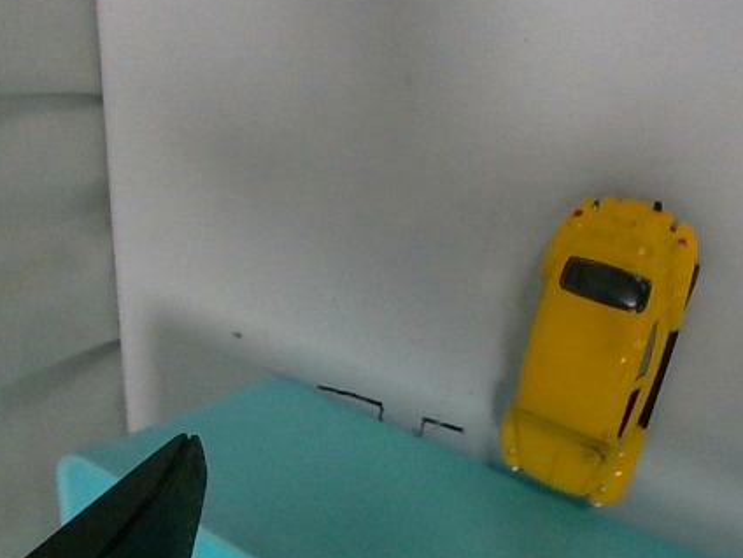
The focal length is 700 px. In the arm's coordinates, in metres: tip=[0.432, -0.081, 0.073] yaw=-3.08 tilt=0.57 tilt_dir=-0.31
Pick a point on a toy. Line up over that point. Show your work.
Toy: at (619, 265)
Where the gripper would land: (662, 250)
Offset right in the picture ≈ -0.010 m
Offset up in the picture ≈ -0.004 m
Picture right, in the arm's axes = (cos(yaw), sin(yaw)) = (cos(-3.08), sin(-3.08)) = (-0.998, -0.062)
Picture up, in the arm's axes = (-sin(yaw), cos(yaw)) = (0.062, -0.998)
Move = offset right × picture right + offset up × picture up = -0.010 × (-0.998, -0.062) + (-0.004) × (0.062, -0.998) = (0.010, 0.005) m
Target = tip + move = (0.432, -0.081) + (0.010, 0.005) = (0.442, -0.076) m
Length of the move = √(0.010² + 0.005²) = 0.011 m
Lined up before moving (within 0.02 m)? 0.011 < 0.02, so yes
